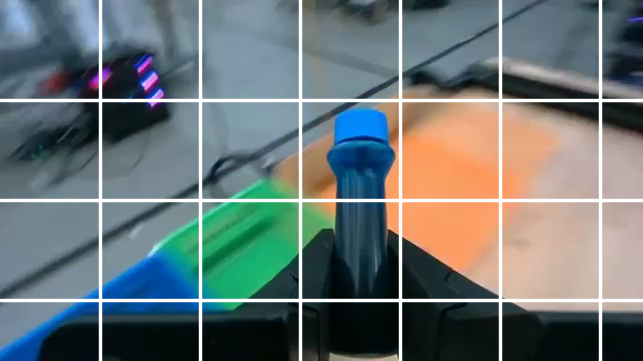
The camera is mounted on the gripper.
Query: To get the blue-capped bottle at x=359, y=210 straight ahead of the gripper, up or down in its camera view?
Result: Up
